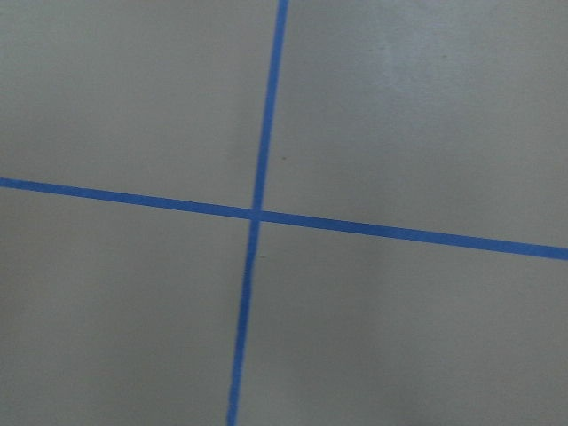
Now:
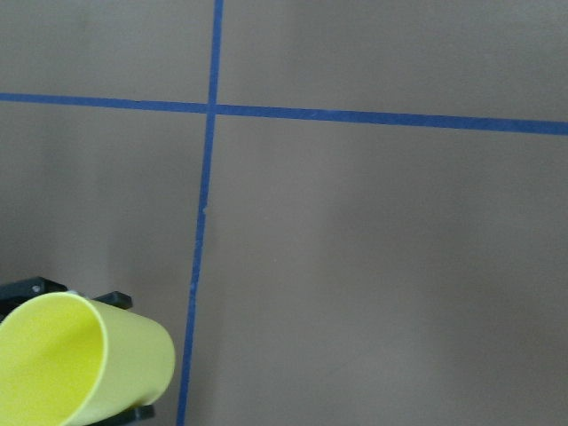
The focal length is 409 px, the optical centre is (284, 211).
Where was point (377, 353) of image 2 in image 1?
[46, 392]
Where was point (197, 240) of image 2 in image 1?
out of view
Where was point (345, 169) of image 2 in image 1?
[29, 231]
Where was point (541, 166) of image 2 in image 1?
[164, 232]
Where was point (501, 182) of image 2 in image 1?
[138, 244]
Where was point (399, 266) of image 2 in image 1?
[65, 314]
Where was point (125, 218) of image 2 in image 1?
out of view
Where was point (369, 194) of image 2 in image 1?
[46, 253]
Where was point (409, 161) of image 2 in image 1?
[76, 225]
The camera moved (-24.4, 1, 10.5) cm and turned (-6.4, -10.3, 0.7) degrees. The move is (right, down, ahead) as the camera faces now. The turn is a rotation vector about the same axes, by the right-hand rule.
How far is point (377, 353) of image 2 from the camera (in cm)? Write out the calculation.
Same point in image 1: (46, 392)
Lens distortion: small
Without the rotation = (46, 392) rotated by (6.4, 10.3, -0.7) degrees = (145, 330)
Disparity in x = 145 - 377 = -232 px
Pixels from centre = 145 - 284 = -139 px
Depth = (focal length × move right - pixels from centre × move ahead) / disparity = (409 × (-24.4) - (-139) × 10.5) / (-232) = (-9979.6 - (-1459.5)) / (-232) = -8520.1 / (-232) = 36.7 cm
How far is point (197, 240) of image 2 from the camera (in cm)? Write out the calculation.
Same point in image 1: out of view, so can't triangulate
Depth by eye ≈ 42.7 cm
